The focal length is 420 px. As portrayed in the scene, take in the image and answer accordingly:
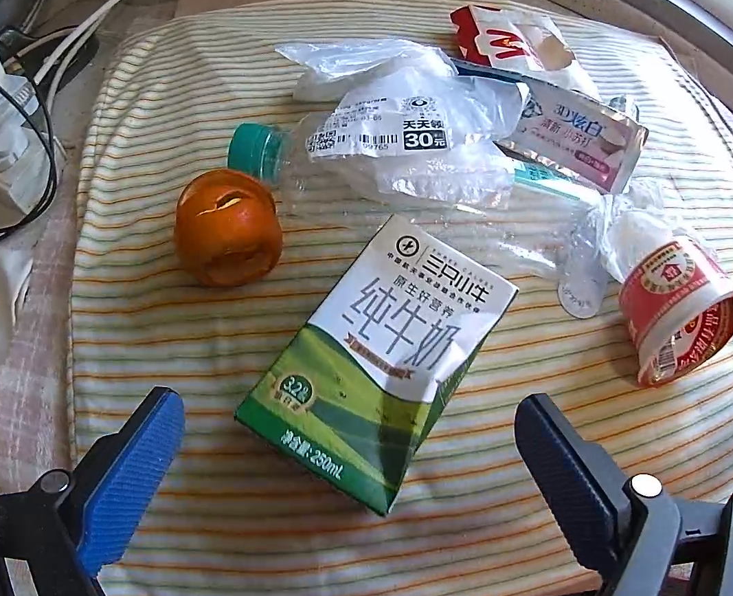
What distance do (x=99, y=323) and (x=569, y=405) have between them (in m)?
0.235

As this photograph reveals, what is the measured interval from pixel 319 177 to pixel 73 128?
0.217 metres

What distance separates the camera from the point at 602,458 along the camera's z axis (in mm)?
80

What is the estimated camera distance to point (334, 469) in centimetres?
13.2

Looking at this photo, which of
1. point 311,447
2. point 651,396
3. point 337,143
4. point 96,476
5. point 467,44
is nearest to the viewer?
point 96,476

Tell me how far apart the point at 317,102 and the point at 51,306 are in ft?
0.675

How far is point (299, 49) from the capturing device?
0.560 ft

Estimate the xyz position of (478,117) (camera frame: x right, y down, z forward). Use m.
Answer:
(0.047, -0.073, 0.159)

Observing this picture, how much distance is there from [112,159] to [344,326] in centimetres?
19.4

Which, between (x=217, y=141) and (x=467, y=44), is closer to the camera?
(x=217, y=141)

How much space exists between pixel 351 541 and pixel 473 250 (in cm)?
15.3

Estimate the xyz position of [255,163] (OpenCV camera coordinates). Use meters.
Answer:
(-0.053, -0.064, 0.190)

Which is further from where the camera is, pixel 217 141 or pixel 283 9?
pixel 283 9

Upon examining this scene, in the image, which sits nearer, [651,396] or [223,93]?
[651,396]

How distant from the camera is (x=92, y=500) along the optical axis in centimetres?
6.2

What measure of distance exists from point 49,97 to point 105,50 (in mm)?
86

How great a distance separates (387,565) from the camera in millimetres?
162

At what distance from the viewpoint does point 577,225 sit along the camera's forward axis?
187 mm

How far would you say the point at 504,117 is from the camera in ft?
0.515

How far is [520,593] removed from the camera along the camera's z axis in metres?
0.160

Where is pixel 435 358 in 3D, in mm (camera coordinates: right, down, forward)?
(25, 22, 150)

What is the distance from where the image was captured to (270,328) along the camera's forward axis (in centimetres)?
19.3

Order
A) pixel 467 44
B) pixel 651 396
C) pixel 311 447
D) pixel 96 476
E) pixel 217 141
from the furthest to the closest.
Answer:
1. pixel 467 44
2. pixel 217 141
3. pixel 651 396
4. pixel 311 447
5. pixel 96 476
